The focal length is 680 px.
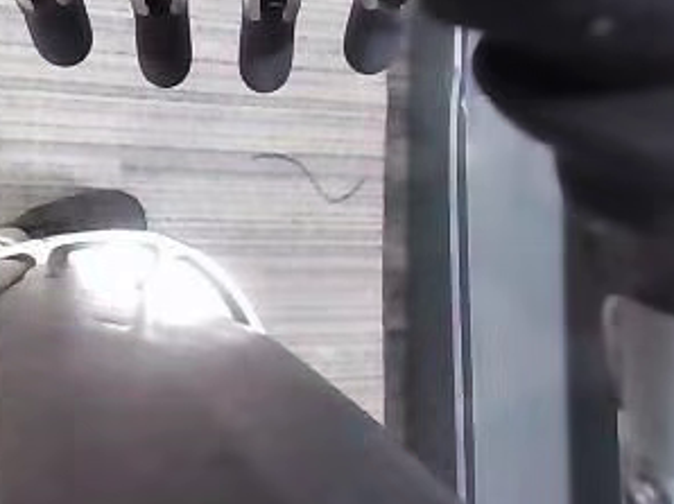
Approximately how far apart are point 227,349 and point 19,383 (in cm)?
3.1

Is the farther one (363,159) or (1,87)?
(363,159)

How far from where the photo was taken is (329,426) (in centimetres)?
9.4

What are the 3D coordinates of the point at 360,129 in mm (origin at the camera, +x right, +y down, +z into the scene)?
(21, -116, 651)

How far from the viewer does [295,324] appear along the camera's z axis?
624mm

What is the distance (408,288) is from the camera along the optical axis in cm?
66.6

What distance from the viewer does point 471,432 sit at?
544 mm

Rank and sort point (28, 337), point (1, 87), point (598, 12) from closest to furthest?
1. point (598, 12)
2. point (28, 337)
3. point (1, 87)

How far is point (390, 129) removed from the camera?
2.175 ft

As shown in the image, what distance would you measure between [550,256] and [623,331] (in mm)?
500

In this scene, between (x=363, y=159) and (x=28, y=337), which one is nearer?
(x=28, y=337)

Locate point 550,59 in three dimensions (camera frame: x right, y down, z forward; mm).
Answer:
(21, -19, 71)

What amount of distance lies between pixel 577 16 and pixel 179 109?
0.556 meters

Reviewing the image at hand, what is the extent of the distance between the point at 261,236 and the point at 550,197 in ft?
0.793

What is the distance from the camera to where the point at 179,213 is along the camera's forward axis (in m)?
0.587

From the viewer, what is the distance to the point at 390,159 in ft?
2.174

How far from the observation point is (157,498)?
0.075 metres

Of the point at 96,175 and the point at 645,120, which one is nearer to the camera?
the point at 645,120

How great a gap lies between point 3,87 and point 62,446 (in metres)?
0.532

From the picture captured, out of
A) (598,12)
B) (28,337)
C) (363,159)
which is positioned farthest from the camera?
(363,159)

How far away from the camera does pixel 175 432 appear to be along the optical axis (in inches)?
3.35

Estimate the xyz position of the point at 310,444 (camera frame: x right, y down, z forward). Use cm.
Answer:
(-0.4, 2.5, 8.8)

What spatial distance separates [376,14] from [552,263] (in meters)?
0.455
